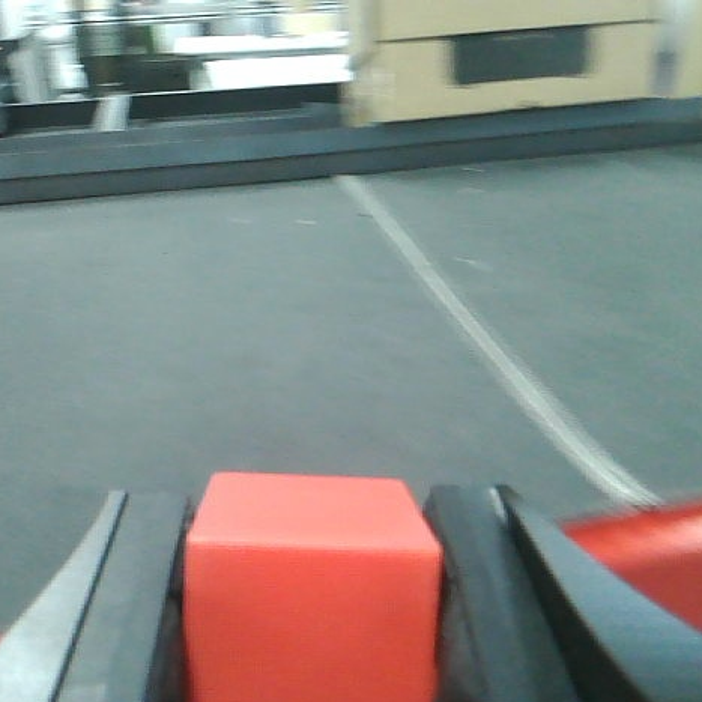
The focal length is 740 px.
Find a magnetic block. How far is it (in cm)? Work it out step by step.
Location: (313, 600)
Edges: (184, 596), (439, 596)
Span in the image = 439 - 184 = 255 px
True span ~ 3.1 cm
Distance = focal length * true span / span in the image = 740 * 3.1 / 255 = 9.0 cm
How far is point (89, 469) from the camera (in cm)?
56.5
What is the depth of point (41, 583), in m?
0.464
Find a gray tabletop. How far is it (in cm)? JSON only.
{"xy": [197, 329], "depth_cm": 75.4}
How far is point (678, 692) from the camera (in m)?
0.064
